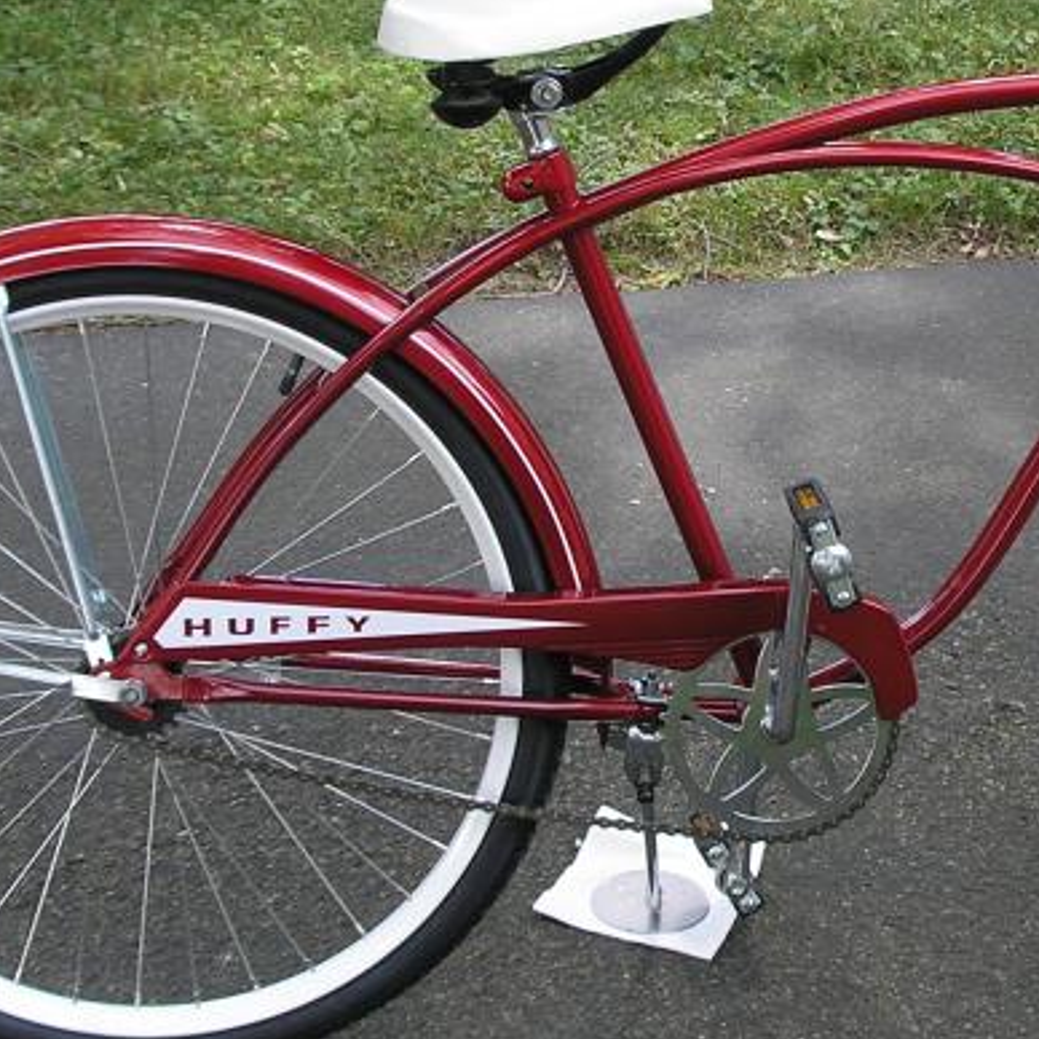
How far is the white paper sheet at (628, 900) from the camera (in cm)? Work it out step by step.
Edges: (567, 865), (735, 925)
Actual size ~ 23.3 cm
Size in the image = sqrt((735 - 567)**2 + (925 - 865)**2) = 178 px
Focal length ~ 2280 px
Depth = focal length * actual size / size in the image = 2280 * 23.3 / 178 = 298.4 cm
